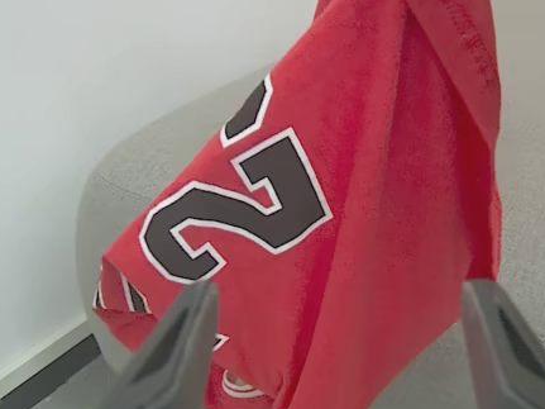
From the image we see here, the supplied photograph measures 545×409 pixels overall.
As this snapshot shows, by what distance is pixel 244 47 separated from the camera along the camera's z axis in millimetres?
911

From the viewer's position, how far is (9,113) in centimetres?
65.2

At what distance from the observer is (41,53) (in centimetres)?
66.9

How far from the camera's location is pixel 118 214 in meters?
0.543

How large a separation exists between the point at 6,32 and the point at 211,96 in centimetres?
20.3

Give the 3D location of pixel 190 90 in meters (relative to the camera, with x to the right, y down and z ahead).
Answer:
(-0.105, -0.149, 0.845)

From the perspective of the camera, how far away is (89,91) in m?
0.724

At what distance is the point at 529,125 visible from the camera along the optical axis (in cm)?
54.4

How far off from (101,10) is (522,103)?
0.460 meters

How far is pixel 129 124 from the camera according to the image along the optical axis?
0.780 metres

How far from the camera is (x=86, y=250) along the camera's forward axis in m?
0.577

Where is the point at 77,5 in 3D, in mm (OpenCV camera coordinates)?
(-201, -207, 689)

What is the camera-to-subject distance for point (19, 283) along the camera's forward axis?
0.701 m

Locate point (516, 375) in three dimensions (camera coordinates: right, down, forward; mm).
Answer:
(38, 27, 90)
